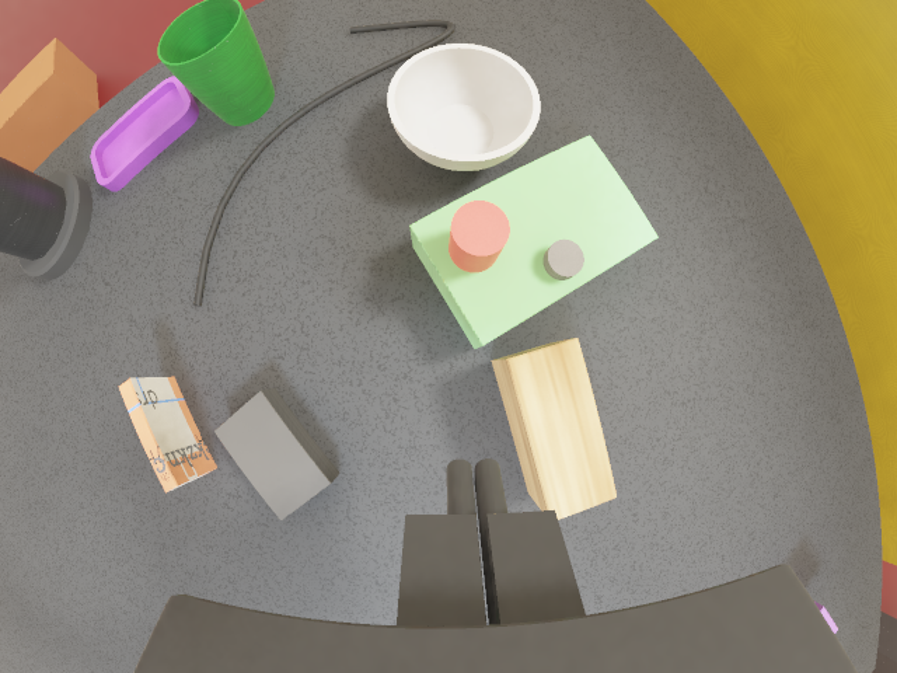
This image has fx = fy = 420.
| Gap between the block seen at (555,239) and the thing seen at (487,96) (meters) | 0.009 |
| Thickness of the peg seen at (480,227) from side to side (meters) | 0.025 |
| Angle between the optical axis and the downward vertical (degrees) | 4 |
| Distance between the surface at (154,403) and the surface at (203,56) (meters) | 0.193 |
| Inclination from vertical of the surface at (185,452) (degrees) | 0 |
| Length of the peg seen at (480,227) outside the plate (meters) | 0.031 |
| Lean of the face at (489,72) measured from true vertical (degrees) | 18 |
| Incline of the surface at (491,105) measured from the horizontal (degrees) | 49 |
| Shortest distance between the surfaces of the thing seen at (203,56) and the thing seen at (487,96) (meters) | 0.089 |
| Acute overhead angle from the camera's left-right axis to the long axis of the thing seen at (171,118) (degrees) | 36 |
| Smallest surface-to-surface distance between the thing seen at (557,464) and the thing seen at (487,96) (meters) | 0.099 |
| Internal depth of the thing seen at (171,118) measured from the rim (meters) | 0.009 |
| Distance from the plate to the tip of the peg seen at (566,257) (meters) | 0.009 |
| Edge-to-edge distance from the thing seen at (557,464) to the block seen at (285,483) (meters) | 0.102 |
